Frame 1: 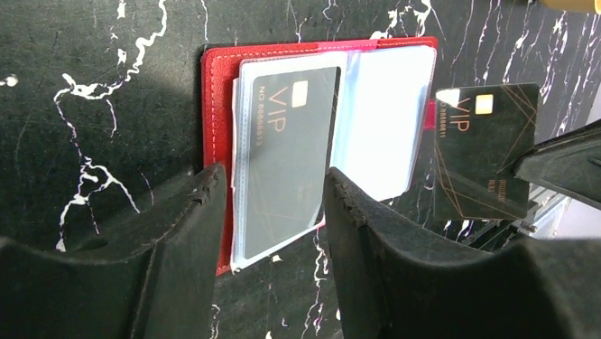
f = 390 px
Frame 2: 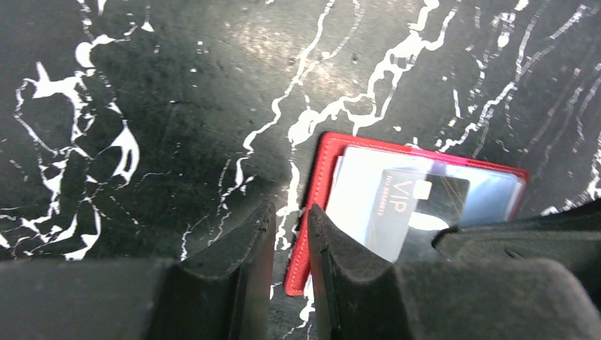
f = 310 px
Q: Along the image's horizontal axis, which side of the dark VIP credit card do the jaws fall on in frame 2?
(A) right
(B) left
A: (B)
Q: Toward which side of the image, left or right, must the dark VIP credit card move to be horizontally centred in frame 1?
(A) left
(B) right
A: (A)
